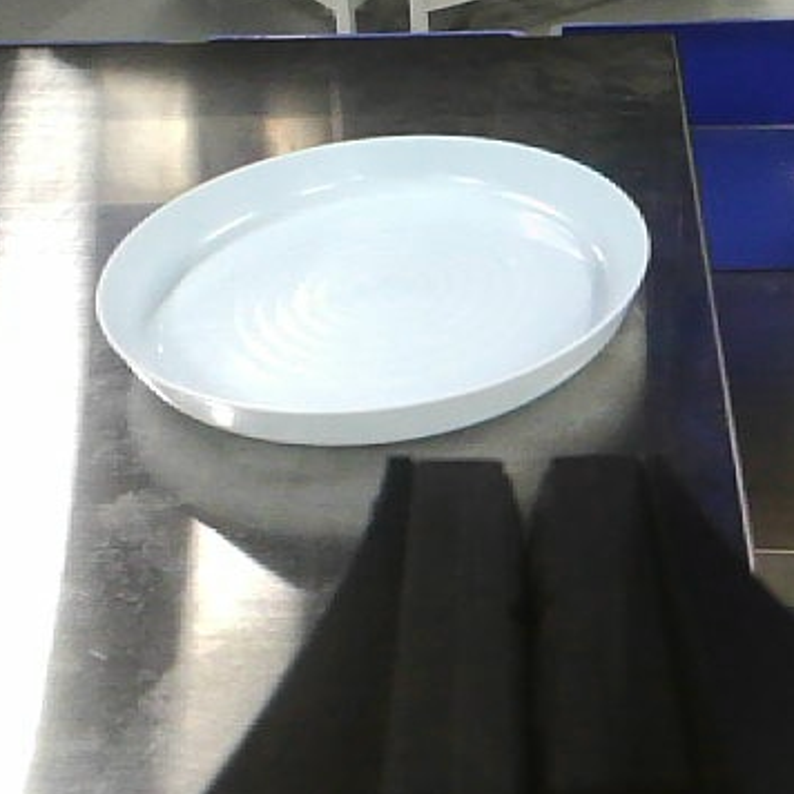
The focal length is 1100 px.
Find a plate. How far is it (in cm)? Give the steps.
Position in the image: (373, 288)
Opposite edges: (100, 322), (645, 261)
Span in pixels = √((645 - 100)² + (322 - 261)²) = 548 px
Physical span ≈ 17.5 cm
Distance from the camera = focal length × physical span / span in pixels = 1100 × 17.5 / 548 = 35.1 cm
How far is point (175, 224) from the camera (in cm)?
40.7
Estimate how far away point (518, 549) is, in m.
0.096
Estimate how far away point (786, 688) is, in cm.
7.7
